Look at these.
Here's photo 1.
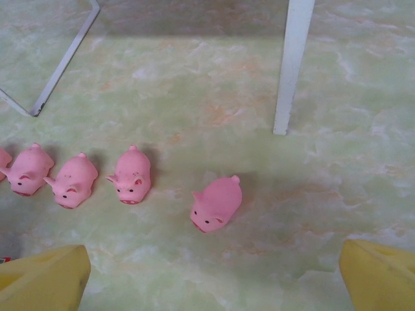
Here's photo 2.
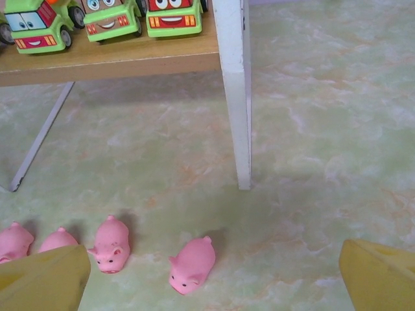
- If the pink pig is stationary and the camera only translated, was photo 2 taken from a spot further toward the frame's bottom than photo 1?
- no
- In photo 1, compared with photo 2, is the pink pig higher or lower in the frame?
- higher
